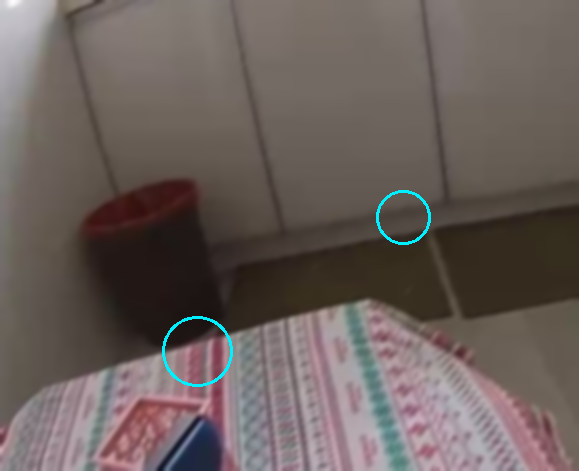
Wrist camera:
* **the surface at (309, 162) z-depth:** 1247 mm.
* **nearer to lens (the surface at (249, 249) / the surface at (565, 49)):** The surface at (565, 49).
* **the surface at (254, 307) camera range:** 1208 mm.
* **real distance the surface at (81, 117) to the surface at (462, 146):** 897 mm.
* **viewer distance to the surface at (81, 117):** 1194 mm.
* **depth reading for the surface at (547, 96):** 1112 mm.
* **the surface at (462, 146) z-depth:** 1191 mm.
